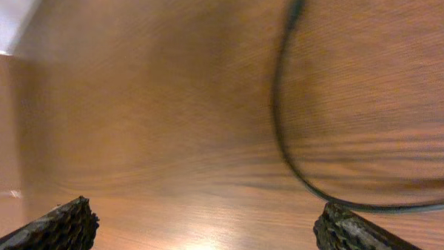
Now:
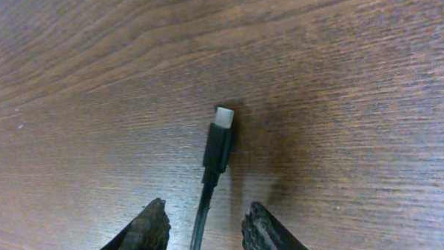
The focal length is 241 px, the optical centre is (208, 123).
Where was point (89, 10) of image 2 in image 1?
out of view
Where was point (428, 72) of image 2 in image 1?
out of view
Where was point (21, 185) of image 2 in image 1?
[123, 116]
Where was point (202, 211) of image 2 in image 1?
[281, 53]
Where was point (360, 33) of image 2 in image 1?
out of view
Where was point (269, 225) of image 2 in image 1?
on the gripper
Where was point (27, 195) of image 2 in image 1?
[127, 123]
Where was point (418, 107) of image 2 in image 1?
out of view
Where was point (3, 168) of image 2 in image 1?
[110, 107]
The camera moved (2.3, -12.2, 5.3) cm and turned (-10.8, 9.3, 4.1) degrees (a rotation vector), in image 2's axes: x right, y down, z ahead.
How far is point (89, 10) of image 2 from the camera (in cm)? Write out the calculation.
Same point in image 1: out of view, so can't triangulate
Depth by eye ~ 13.3 cm
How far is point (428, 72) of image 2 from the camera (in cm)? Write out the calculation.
Same point in image 1: out of view, so can't triangulate
Depth by eye ~ 6.8 cm
